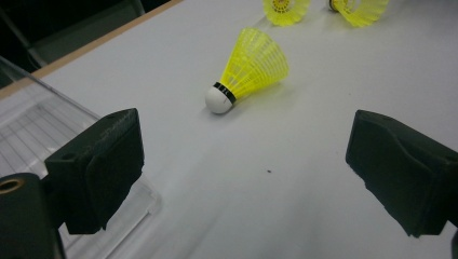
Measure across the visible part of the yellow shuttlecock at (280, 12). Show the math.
Physical size ≈ 5.6 cm
Edges: (266, 12), (305, 12)
Size in pixels = 305 − 266 = 39 px
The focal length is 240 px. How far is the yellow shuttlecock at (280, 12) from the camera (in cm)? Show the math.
Depth = focal length × physical size ÷ size in pixels = 240 × 5.6 ÷ 39 = 34.5 cm
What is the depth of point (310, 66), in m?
0.265
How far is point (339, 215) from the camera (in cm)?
14.8
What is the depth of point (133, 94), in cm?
28.6
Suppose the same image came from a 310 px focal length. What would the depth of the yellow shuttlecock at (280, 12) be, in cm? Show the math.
Depth = focal length × physical size ÷ size in pixels = 310 × 5.6 ÷ 39 = 44.5 cm
